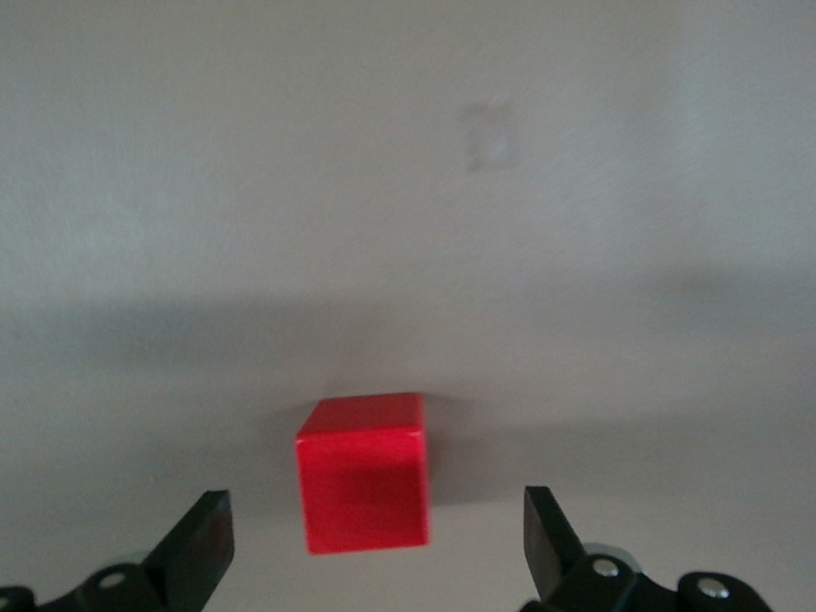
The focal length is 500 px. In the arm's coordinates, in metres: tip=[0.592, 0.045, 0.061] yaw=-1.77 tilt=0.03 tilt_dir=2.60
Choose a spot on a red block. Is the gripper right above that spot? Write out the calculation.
Red block: at (361, 445)
Spot straight below the gripper: (385, 469)
Gap right in the image: about -0.009 m
Gap up in the image: about 0.009 m
Image right, in the arm's axes = (cos(yaw), sin(yaw)) = (cos(-1.77), sin(-1.77)) = (-0.198, -0.980)
Image up, in the arm's axes = (-sin(yaw), cos(yaw)) = (0.980, -0.198)
Move = gap right * image right + gap up * image up = -0.009 * (-0.198, -0.980) + 0.009 * (0.980, -0.198) = (0.011, 0.007) m
New position = tip + move = (0.592, 0.045) + (0.011, 0.007) = (0.603, 0.052) m
Distance to move = sqrt(0.011^2 + 0.007^2) = 0.013 m
Lined up (within 0.02 m)? 0.013 < 0.02, so yes
